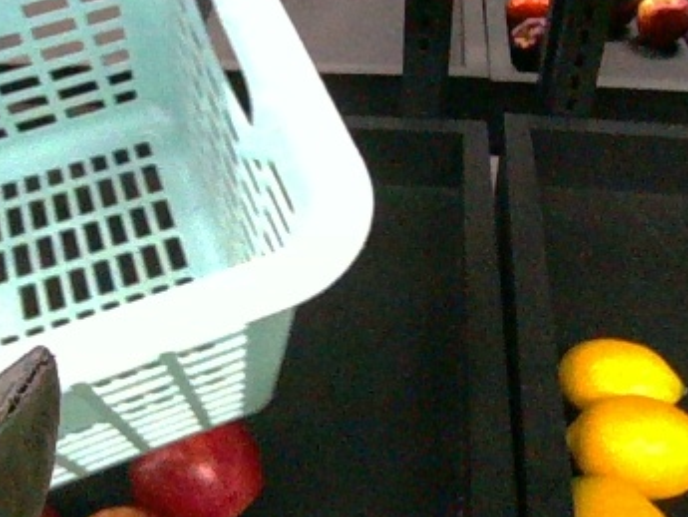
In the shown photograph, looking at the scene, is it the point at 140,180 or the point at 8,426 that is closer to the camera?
the point at 8,426

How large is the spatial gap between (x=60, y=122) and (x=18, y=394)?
1.382 feet

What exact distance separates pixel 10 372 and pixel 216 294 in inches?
4.98

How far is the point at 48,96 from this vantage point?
1.494ft

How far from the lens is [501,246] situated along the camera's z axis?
0.730 metres

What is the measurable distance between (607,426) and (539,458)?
0.214ft

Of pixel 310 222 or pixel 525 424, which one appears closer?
pixel 310 222

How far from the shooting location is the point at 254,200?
0.325 m

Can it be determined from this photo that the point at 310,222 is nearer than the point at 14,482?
No

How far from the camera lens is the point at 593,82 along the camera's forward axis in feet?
2.677

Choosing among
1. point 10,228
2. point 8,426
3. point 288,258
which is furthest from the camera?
point 10,228

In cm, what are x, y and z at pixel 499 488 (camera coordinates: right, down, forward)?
(9.4, 13.9, 49.6)

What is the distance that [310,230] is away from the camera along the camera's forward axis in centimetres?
23.0

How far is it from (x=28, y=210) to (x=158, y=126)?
93mm

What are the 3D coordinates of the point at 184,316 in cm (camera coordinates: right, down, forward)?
(-4.3, 1.5, 21.4)

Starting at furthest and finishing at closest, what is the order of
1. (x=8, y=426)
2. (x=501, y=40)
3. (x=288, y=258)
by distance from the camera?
(x=501, y=40) > (x=288, y=258) > (x=8, y=426)

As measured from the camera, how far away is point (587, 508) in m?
0.505

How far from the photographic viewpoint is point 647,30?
3.588 ft

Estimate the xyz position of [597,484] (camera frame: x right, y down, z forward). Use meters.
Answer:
(0.161, 0.143, 0.521)

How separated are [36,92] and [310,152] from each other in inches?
10.68

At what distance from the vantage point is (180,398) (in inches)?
11.83

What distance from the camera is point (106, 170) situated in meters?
0.478

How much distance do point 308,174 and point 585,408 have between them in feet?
1.353
